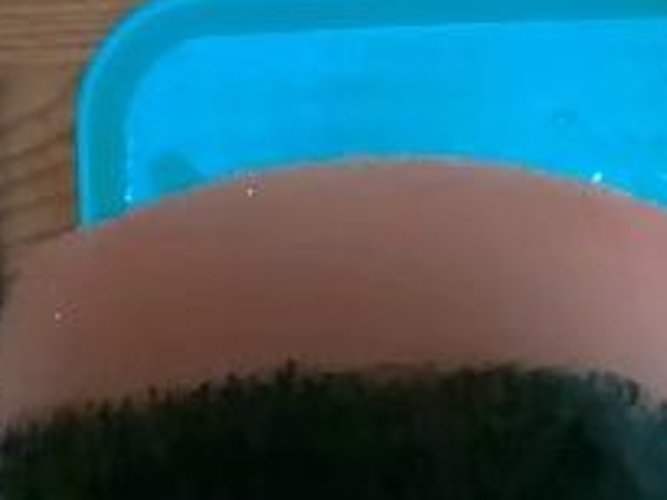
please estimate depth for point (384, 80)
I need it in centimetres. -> Looks like 39.2 cm.
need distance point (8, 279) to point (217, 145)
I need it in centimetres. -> Around 9.1 cm.
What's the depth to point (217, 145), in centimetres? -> Point (217, 145) sits about 39.3 cm away.
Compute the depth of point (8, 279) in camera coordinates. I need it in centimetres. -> About 39.3 cm.
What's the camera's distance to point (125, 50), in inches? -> Point (125, 50) sits about 15.1 in away.
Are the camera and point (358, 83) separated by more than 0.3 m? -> yes
